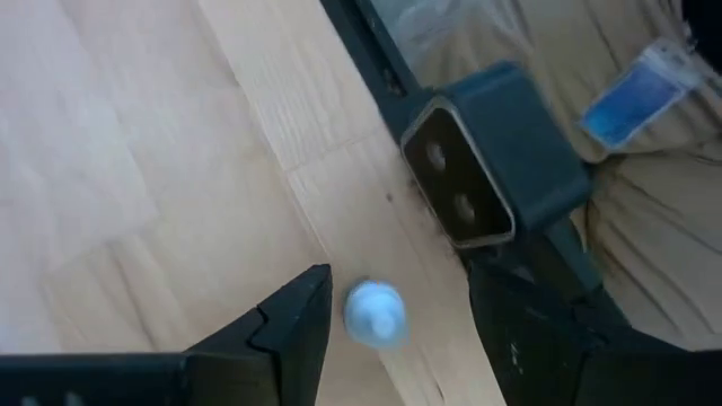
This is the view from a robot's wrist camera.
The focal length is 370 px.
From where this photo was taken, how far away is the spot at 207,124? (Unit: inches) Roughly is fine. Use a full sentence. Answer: The depth of the spot at 207,124 is 6 inches.
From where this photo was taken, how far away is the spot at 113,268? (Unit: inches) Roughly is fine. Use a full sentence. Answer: The depth of the spot at 113,268 is 5 inches.
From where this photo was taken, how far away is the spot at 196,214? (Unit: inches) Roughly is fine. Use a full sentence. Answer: The depth of the spot at 196,214 is 6 inches.
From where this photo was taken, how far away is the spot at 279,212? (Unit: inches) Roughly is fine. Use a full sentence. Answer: The depth of the spot at 279,212 is 6 inches.
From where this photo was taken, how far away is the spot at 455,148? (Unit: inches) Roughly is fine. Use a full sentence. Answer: The depth of the spot at 455,148 is 4 inches.
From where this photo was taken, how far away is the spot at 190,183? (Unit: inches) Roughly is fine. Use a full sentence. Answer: The depth of the spot at 190,183 is 6 inches.
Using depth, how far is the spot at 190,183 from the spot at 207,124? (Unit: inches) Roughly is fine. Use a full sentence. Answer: The Euclidean distance from the spot at 190,183 to the spot at 207,124 measures 1 inch.
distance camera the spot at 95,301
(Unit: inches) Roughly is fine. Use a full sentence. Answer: The distance from the camera to the spot at 95,301 is 5 inches.
